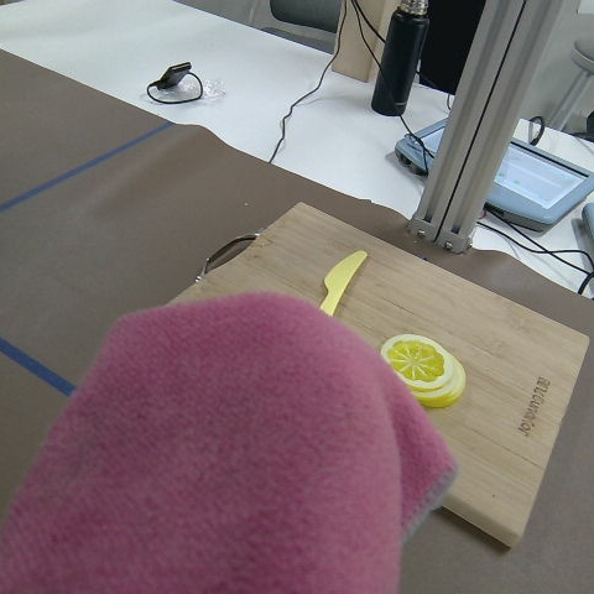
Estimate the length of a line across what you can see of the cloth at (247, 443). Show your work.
Actual size ≈ 9.5 cm
Endpoints: (45, 443), (443, 443)
Apparent size = 443 - 45 = 398 px
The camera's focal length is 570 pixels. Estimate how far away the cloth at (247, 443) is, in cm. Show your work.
Depth = focal length × actual size / apparent size = 570 × 9.5 / 398 = 13.6 cm
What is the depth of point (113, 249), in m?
0.572
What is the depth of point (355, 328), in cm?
50.8
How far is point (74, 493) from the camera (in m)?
0.122
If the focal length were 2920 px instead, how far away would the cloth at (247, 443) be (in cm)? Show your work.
Depth = focal length × actual size / apparent size = 2920 × 9.5 / 398 = 69.7 cm
